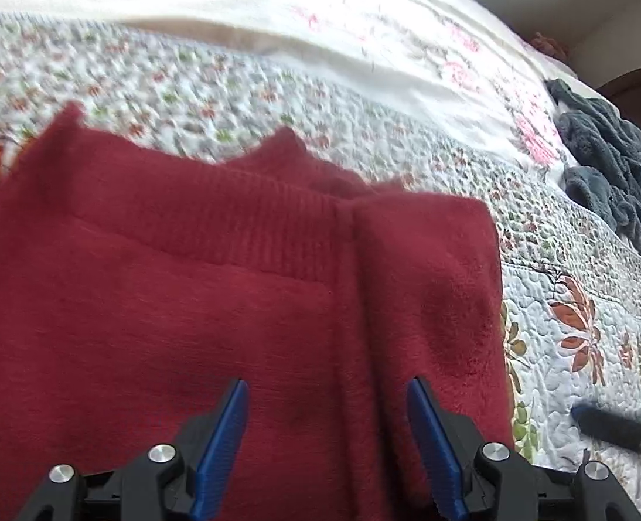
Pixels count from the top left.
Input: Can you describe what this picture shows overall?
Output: A red knit piece of clothing lies on a quilted cover with a floral and leaf pattern. Two black gripper fingers with blue pads reach in from the bottom edge. A dark grey piece of fabric is bunched up at the upper right.
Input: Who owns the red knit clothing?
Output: Can't tell from the photo.
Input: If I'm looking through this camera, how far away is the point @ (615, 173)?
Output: ~0.655 metres
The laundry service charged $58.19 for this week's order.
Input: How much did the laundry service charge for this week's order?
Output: The laundry service charged $58.19.
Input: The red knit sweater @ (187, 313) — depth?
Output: ~0.168 metres
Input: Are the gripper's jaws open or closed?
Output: Open.
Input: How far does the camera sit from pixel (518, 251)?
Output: ~0.386 metres
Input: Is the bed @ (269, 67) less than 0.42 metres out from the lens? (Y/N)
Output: Y
